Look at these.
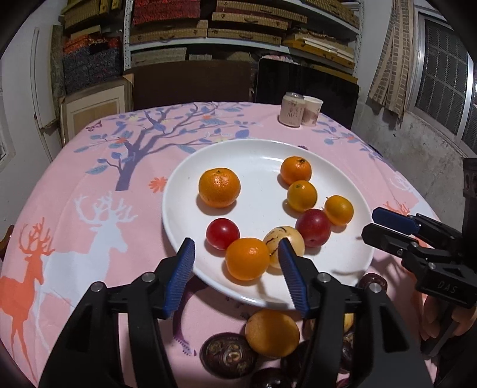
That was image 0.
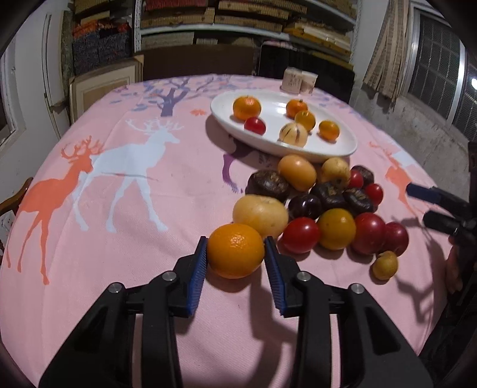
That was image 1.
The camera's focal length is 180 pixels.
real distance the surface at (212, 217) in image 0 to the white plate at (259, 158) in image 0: 5.4 inches
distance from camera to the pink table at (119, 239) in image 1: 5.1 inches
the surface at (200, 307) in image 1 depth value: 4.1 inches
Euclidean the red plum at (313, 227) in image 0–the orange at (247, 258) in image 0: 3.0 inches
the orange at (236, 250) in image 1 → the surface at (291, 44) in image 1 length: 68.0 inches
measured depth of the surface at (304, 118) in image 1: 10.8 inches
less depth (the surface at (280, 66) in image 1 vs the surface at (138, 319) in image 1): the surface at (138, 319) in image 1
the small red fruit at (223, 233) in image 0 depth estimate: 6.2 inches
